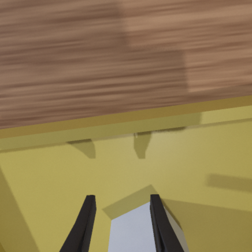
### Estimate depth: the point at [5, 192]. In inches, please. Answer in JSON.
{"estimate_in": 5.9}

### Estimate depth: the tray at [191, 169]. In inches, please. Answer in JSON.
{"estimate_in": 5.4}

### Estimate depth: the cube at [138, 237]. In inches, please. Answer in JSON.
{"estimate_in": 5.0}

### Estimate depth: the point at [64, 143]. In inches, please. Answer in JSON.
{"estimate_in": 5.2}

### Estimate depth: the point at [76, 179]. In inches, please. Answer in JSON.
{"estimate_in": 5.6}

